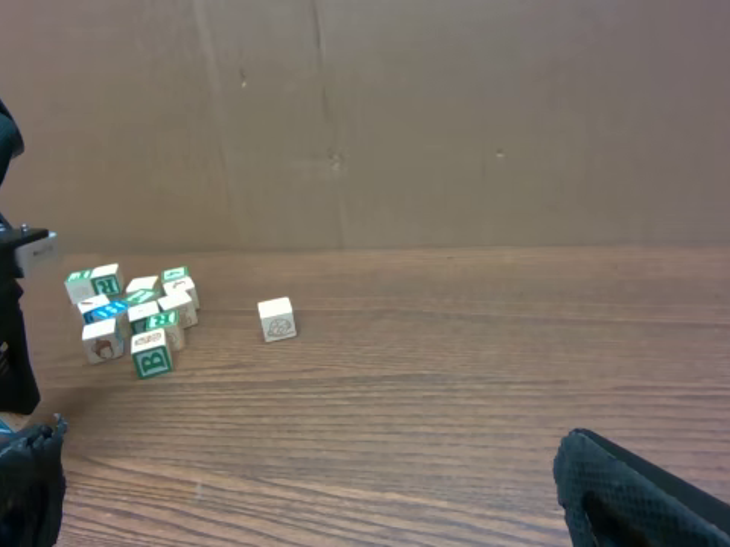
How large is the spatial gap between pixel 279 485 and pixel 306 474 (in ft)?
0.062

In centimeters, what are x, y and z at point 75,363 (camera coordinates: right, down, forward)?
(-28.4, 8.9, 45.8)

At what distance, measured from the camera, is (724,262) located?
535 millimetres

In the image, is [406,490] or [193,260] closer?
[406,490]

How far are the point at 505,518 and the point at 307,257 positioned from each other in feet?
1.371

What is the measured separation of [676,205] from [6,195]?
934mm

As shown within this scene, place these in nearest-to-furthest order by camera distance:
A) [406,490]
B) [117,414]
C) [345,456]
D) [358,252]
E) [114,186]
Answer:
[406,490], [345,456], [117,414], [358,252], [114,186]

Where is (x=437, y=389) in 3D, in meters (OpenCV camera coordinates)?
(0.055, 0.090, 0.387)

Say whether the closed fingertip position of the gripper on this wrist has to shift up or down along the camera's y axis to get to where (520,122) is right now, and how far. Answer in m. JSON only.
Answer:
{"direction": "up", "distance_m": 0.199}

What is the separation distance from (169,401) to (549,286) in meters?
0.381

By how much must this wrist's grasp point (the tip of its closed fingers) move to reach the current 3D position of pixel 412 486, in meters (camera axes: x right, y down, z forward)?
(0.038, 0.097, 0.213)

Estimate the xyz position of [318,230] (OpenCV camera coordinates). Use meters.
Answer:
(-0.063, -0.057, 0.653)

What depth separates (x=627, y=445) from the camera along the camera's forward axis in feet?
1.072

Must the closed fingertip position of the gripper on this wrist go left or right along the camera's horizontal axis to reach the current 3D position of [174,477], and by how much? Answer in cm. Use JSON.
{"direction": "left", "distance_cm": 12.1}

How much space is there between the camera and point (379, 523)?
0.286m

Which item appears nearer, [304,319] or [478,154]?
[304,319]

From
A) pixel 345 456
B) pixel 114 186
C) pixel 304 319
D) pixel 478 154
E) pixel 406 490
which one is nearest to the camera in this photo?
pixel 406 490

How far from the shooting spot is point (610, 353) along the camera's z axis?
1.355ft

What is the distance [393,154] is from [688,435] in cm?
39.6

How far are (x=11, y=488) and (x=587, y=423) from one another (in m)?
0.348

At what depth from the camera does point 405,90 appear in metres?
0.557

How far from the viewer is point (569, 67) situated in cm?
52.1

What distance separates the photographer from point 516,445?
0.332 m

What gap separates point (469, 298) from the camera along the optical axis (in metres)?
0.510

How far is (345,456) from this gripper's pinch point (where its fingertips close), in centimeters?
25.4

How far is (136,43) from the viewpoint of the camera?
1.915 feet

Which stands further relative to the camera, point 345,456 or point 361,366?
point 361,366
